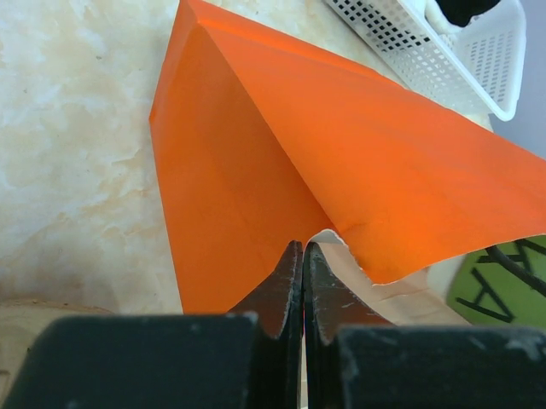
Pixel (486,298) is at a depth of 179 millimeters.
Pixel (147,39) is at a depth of 351 millimeters.
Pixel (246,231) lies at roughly 187 millimeters from the camera.
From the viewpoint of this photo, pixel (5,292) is 267 millimeters away.
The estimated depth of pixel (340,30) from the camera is 490 millimeters.
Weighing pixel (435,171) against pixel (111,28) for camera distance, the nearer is pixel (435,171).
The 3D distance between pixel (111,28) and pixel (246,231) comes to 260 millimeters.
